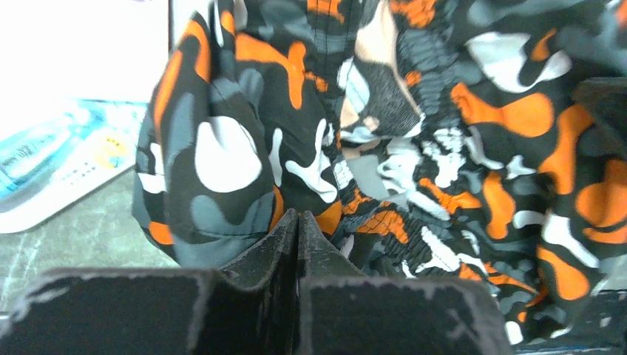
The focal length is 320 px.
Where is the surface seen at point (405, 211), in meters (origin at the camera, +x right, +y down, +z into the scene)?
(0.055, 0.019, 0.188)

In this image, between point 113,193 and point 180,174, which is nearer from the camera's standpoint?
point 180,174

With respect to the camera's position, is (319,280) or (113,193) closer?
(319,280)

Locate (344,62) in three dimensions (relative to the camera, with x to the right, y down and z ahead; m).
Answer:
(0.018, -0.065, 0.176)

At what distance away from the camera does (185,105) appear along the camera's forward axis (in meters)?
0.12

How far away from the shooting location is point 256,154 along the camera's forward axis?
0.421 ft

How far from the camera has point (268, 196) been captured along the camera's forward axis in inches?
5.10

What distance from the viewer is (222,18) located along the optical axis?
0.14 meters

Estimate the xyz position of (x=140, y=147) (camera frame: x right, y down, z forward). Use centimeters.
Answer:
(-7.8, -1.5, 14.4)

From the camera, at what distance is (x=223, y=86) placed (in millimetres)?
133

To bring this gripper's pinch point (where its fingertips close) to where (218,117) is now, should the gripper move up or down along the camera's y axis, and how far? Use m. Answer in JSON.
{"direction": "up", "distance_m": 0.042}

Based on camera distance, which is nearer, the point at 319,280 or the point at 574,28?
the point at 319,280

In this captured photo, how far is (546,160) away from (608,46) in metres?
0.06

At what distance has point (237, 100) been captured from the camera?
13.3 cm

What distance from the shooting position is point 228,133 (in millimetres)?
126

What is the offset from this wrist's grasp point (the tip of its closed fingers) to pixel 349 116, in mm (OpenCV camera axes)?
(28, -55, 41)

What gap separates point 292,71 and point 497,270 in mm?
214

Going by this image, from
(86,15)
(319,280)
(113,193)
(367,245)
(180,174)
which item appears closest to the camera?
(319,280)

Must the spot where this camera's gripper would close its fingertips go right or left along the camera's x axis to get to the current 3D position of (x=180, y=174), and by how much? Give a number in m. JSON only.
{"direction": "left", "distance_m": 0.044}

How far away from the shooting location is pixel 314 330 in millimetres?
31

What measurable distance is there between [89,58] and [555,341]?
0.46 m

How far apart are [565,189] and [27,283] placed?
345 millimetres

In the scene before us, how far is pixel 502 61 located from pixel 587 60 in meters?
0.04

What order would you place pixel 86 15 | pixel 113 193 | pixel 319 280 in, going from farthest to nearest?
pixel 113 193 > pixel 86 15 > pixel 319 280

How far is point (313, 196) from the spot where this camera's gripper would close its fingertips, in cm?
1.5

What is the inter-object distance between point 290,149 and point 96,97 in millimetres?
139

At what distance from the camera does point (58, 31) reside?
0.19 meters
